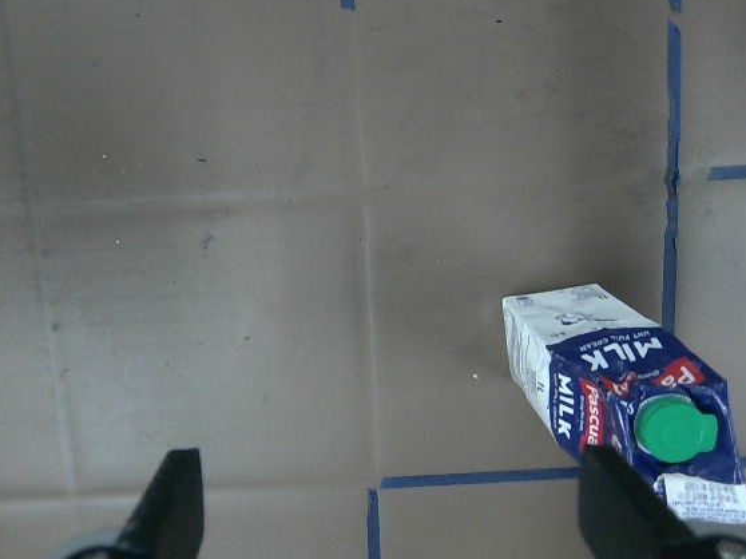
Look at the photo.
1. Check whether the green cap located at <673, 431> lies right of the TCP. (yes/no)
yes
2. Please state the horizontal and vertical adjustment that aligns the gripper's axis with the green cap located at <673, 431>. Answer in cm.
right: 14.5 centimetres, down: 4.7 centimetres
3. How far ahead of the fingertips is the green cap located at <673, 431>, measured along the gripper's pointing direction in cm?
13.2 centimetres
